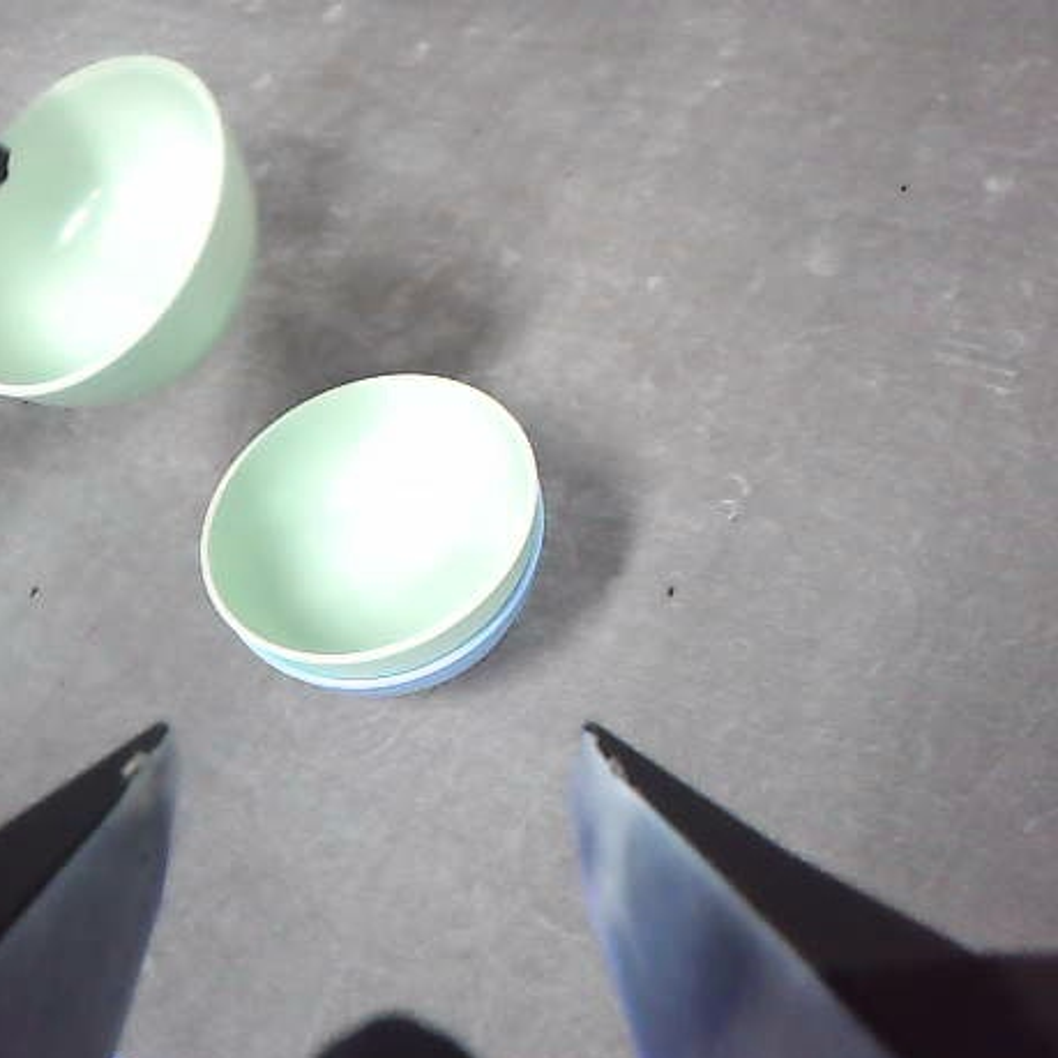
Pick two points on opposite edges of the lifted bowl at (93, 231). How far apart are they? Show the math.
Real size ≈ 14.2 cm
Edges: (1, 395), (209, 93)
Size in pixels = √((209 − 1)² + (395 − 93)²) = 367 px
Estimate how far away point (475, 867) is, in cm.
39.5
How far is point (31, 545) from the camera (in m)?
0.524
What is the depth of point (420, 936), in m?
0.389
